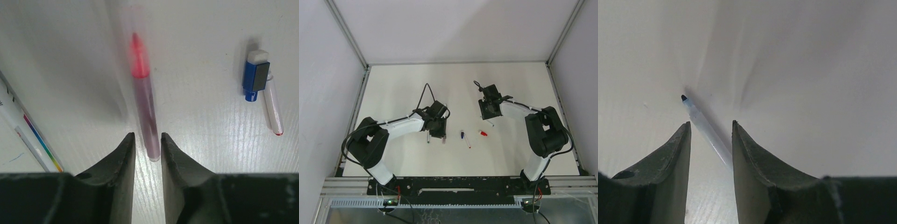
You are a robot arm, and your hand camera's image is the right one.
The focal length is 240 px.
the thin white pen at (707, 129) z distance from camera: 6.5 inches
